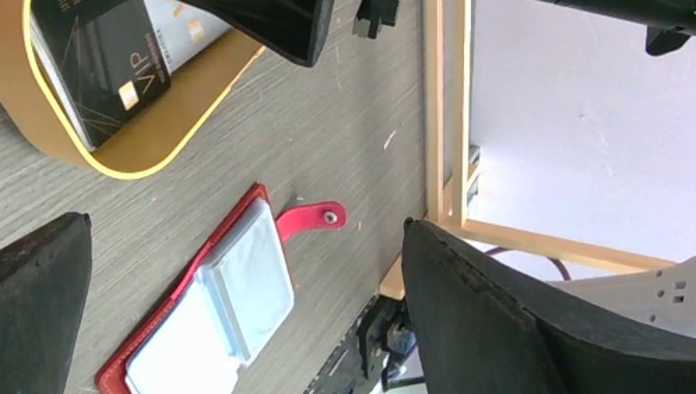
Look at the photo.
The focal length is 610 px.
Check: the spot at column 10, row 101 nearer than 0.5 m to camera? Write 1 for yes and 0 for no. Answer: 1
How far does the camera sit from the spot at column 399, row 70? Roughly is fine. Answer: 0.58 m
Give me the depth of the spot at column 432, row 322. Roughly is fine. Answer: 0.13 m
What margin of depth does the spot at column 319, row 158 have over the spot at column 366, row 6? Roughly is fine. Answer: 0.24 m
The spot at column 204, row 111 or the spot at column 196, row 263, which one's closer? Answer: The spot at column 204, row 111
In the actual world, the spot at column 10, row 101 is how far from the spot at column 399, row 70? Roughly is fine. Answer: 0.42 m
